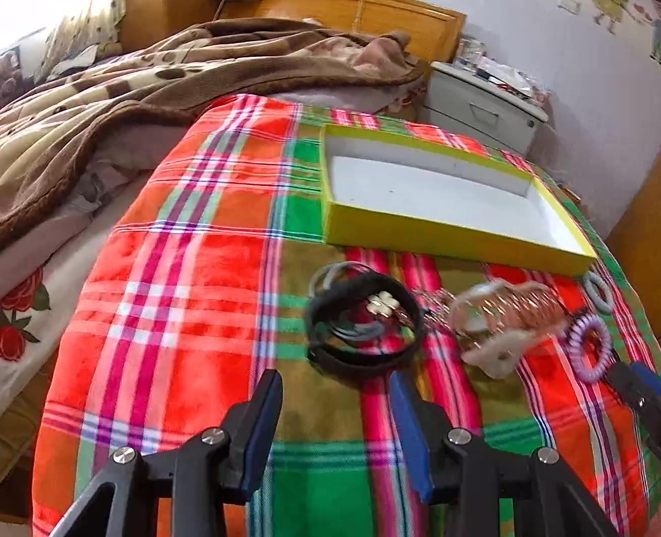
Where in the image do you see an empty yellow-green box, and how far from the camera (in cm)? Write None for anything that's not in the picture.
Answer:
(440, 238), 21.1 centimetres
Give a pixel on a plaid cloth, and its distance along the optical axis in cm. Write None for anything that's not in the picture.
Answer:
(188, 303), 15.8 centimetres
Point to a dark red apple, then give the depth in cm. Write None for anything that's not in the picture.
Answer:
None
